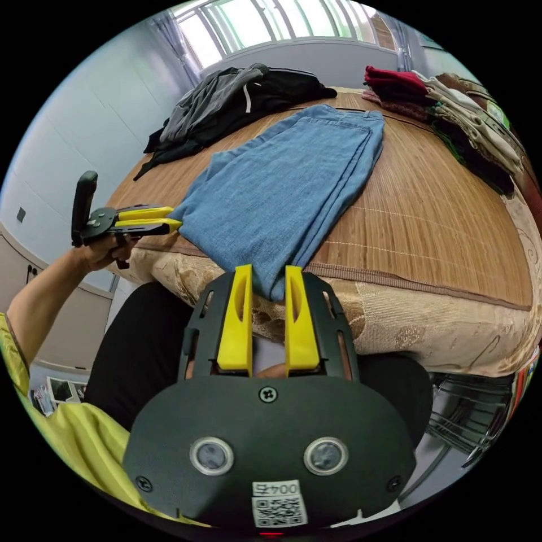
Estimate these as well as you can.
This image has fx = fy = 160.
the point at x=410, y=232 compared to the point at x=221, y=166, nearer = The point at x=410, y=232.
the point at x=244, y=145 compared to the point at x=288, y=241, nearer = The point at x=288, y=241.
the point at x=376, y=257 compared to the point at x=196, y=143, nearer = The point at x=376, y=257.
estimated depth of the point at x=293, y=202 = 18 cm.
